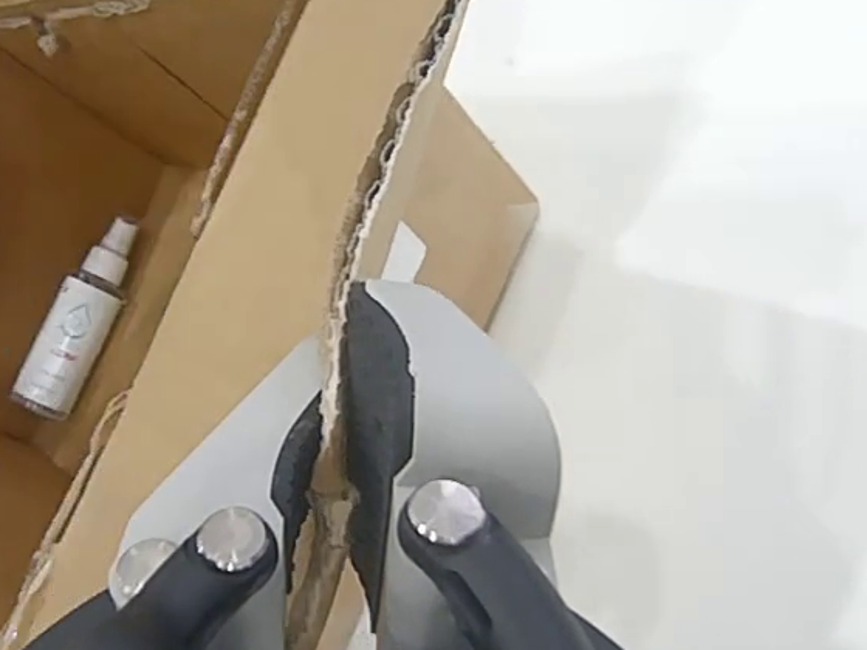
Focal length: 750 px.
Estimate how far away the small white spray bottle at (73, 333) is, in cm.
45.1
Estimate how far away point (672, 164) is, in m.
0.299
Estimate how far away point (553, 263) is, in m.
0.320
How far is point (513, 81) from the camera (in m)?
0.365
